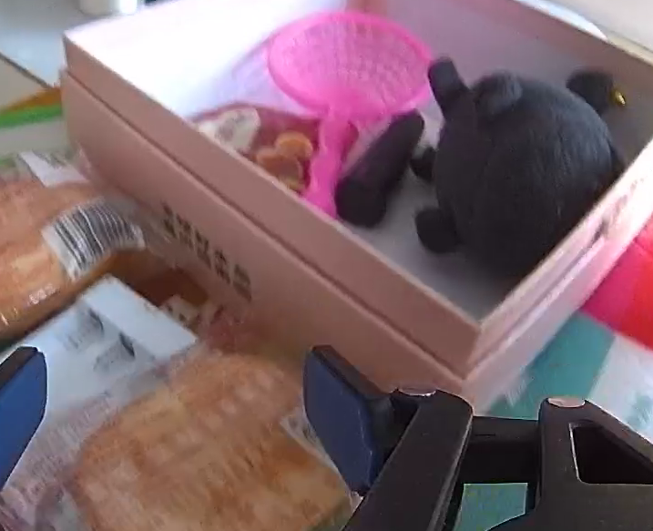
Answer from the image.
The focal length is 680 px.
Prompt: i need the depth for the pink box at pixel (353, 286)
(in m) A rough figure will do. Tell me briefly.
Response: That's 0.18 metres.

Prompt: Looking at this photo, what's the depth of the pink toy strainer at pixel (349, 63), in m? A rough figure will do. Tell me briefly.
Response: Around 0.32 metres.

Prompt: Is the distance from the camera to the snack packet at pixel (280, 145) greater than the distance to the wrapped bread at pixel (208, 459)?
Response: Yes.

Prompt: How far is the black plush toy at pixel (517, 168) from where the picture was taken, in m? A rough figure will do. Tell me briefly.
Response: Estimated at 0.22 metres.

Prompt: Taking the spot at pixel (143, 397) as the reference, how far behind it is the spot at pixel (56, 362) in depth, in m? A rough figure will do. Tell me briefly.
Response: The spot at pixel (56, 362) is 0.03 metres farther back.

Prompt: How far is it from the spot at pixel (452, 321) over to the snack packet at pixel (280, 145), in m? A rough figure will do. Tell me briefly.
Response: 0.15 metres

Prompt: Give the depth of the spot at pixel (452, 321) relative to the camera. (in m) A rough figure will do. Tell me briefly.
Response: The depth is 0.16 metres.

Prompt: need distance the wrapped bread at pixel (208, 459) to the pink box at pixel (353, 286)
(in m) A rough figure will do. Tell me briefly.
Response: I get 0.06 metres.

